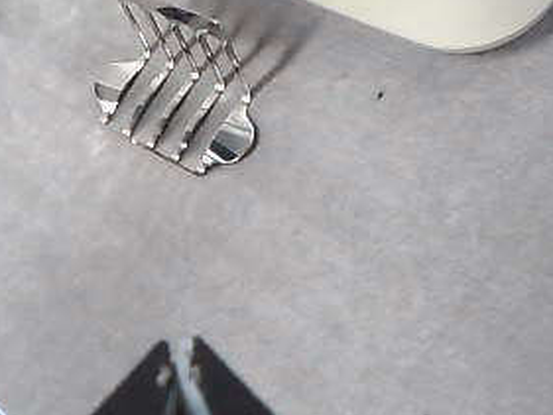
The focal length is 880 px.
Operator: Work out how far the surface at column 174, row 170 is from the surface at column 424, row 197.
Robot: Around 138 mm.
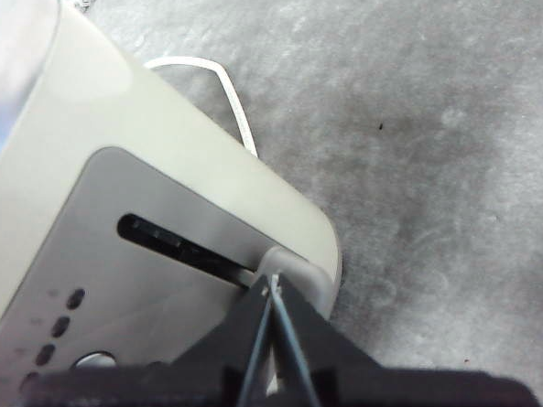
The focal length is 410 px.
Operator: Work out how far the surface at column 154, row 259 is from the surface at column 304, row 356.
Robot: Around 54 mm.
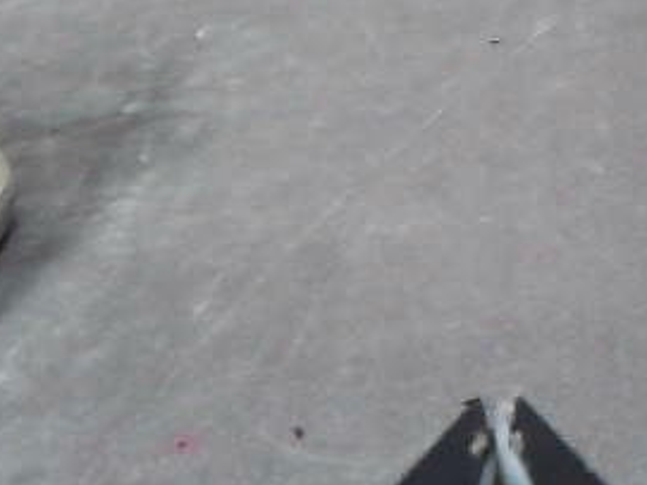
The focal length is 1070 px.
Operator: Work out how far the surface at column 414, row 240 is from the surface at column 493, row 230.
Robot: Around 30 mm.
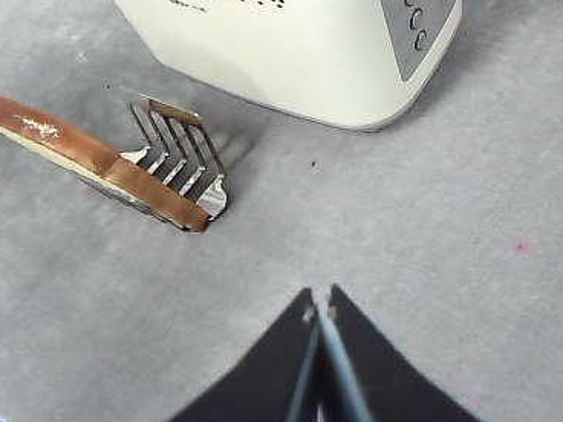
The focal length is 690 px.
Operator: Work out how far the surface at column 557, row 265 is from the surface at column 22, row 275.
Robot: Around 382 mm.
